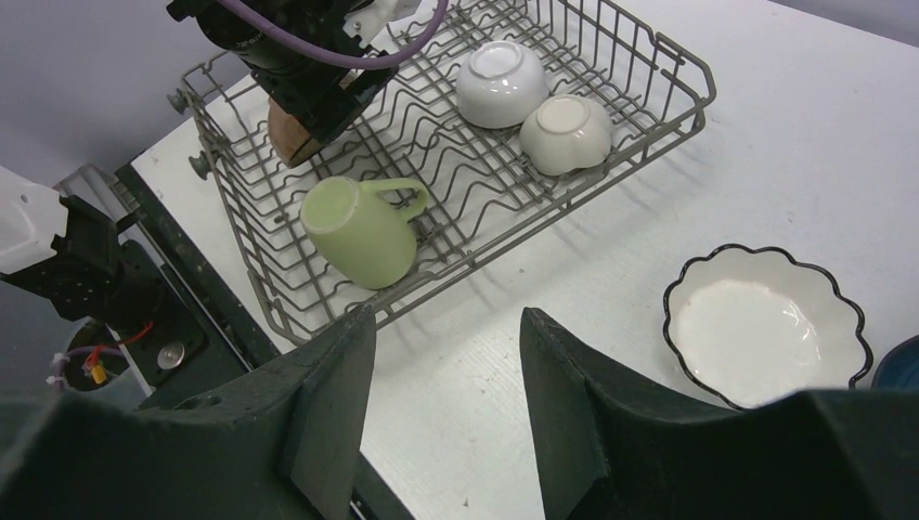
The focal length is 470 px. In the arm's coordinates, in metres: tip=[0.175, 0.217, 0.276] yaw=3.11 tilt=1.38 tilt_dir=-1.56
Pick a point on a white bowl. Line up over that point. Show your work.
White bowl: at (502, 89)
Going straight down, the gripper lands at: (517, 440)
Offset right in the picture ~ 0.010 m, after correcting for the viewing angle (in raw pixels, the point is left of the landing spot)
Offset up in the picture ~ 0.351 m
Picture right, in the arm's axes = (cos(yaw), sin(yaw)) = (cos(3.11), sin(3.11)) = (-1.000, 0.032)
Picture up, in the arm's axes = (-sin(yaw), cos(yaw)) = (-0.032, -1.000)
Move = offset right * picture right + offset up * picture up = 0.010 * (-1.000, 0.032) + 0.351 * (-0.032, -1.000) = (-0.021, -0.351) m
New position = tip + move = (0.175, 0.217) + (-0.021, -0.351) = (0.154, -0.134) m
Length of the move = sqrt((-0.021)**2 + (-0.351)**2) = 0.352 m
Lined up to begin with (within 0.02 m)? 0.352 >= 0.02, so no
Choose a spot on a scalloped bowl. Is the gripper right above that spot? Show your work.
Scalloped bowl: at (764, 325)
Going straight down, the gripper lands at: (517, 440)
Offset right in the picture ~ 0.211 m
Offset up in the picture ~ 0.084 m
Picture right, in the arm's axes = (cos(yaw), sin(yaw)) = (cos(3.11), sin(3.11)) = (-1.000, 0.032)
Picture up, in the arm's axes = (-sin(yaw), cos(yaw)) = (-0.032, -1.000)
Move = offset right * picture right + offset up * picture up = 0.211 * (-1.000, 0.032) + 0.084 * (-0.032, -1.000) = (-0.214, -0.077) m
New position = tip + move = (0.175, 0.217) + (-0.214, -0.077) = (-0.039, 0.140) m
Length of the move = sqrt((-0.214)**2 + (-0.077)**2) = 0.227 m
Lined up (within 0.02 m)? 0.227 >= 0.02, so no
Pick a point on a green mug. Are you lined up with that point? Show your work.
Green mug: at (359, 230)
Going straight down, the gripper lands at: (517, 440)
Offset right in the picture ~ -0.116 m
Offset up in the picture ~ 0.159 m
Picture right, in the arm's axes = (cos(yaw), sin(yaw)) = (cos(3.11), sin(3.11)) = (-1.000, 0.032)
Picture up, in the arm's axes = (-sin(yaw), cos(yaw)) = (-0.032, -1.000)
Move = offset right * picture right + offset up * picture up = -0.116 * (-1.000, 0.032) + 0.159 * (-0.032, -1.000) = (0.111, -0.163) m
New position = tip + move = (0.175, 0.217) + (0.111, -0.163) = (0.286, 0.054) m
Length of the move = sqrt(0.111**2 + (-0.163)**2) = 0.197 m
Lined up (within 0.02 m)? 0.197 >= 0.02, so no
